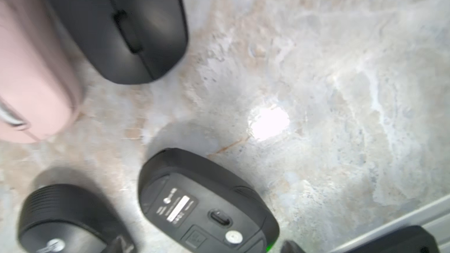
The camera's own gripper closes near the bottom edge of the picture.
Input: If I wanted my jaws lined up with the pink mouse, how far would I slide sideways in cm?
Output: 9.7 cm to the left or so.
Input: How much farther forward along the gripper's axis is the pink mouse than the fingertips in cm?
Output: 3.4 cm from the fingertips.
